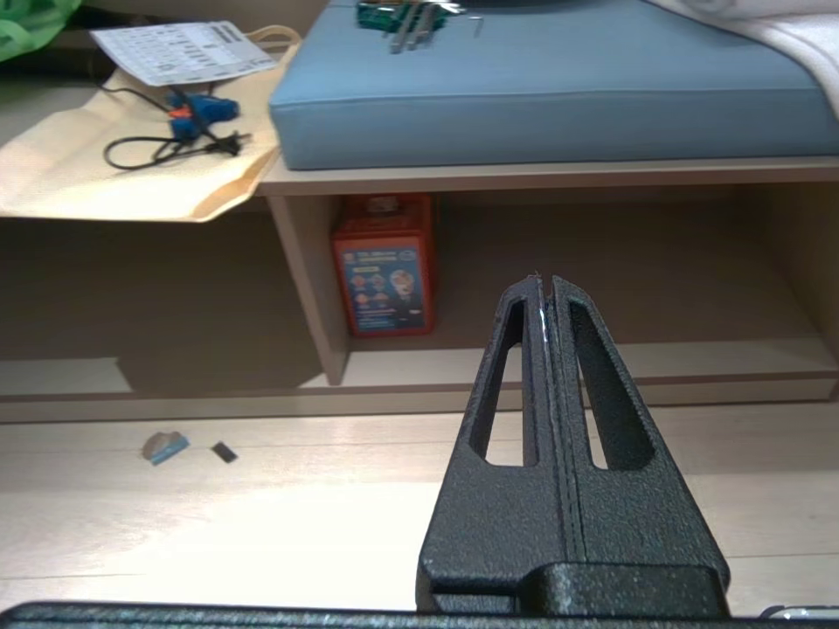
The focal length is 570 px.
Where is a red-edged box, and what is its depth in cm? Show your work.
Pixel: (382, 238)
Edges: (337, 267), (434, 263)
Size in pixels = √((434 − 337)² + (267 − 263)²) = 97 px
Physical size ≈ 14.6 cm
Distance from the camera = focal length × physical size ÷ size in pixels = 570 × 14.6 ÷ 97 = 85.8 cm
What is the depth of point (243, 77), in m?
0.87
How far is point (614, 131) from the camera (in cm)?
64.5
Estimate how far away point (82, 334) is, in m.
0.97
